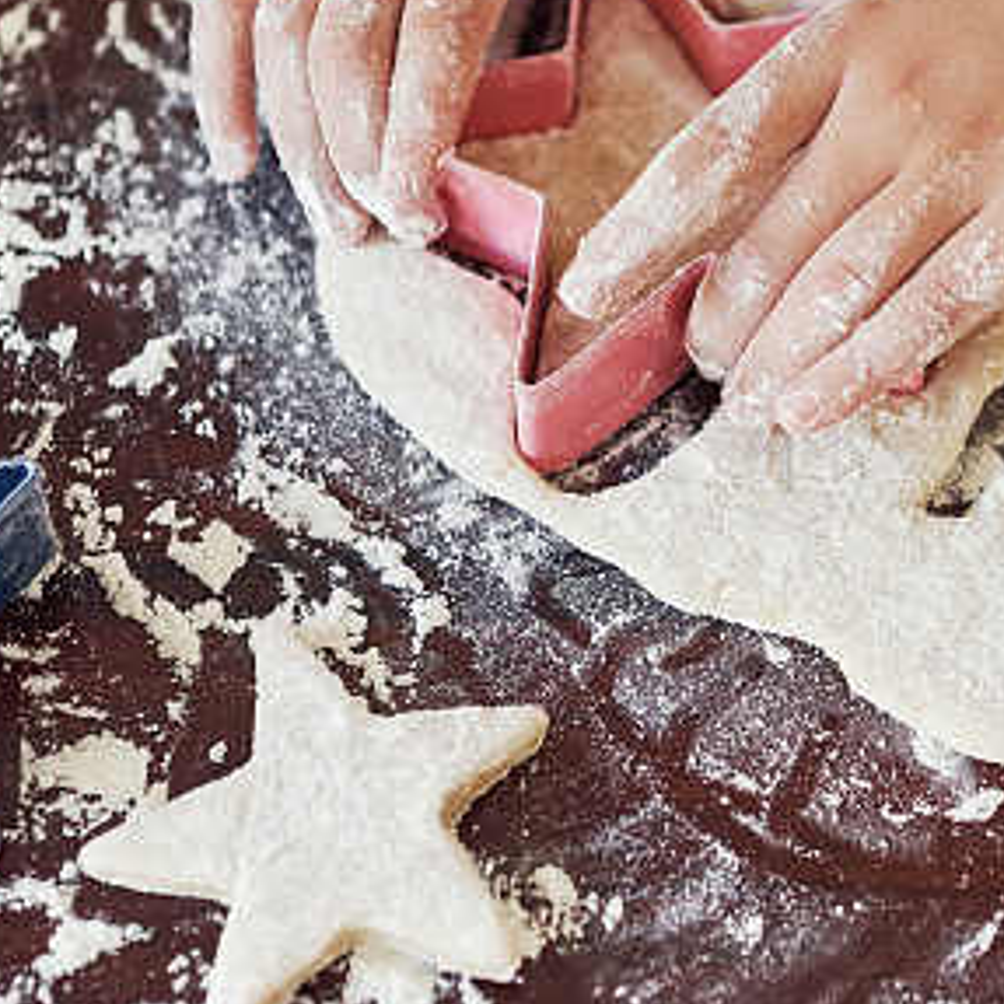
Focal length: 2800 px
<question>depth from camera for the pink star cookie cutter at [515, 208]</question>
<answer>Approx. 51.5 centimeters</answer>
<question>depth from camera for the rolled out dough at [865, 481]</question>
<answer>Approx. 50.6 centimeters</answer>
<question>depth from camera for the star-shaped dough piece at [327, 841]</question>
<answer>Approx. 46.2 centimeters</answer>
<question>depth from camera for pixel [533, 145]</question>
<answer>Approx. 54.7 centimeters</answer>
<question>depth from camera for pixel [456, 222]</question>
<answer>Approx. 53.0 centimeters</answer>
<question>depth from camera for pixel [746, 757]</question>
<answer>Approx. 48.0 centimeters</answer>
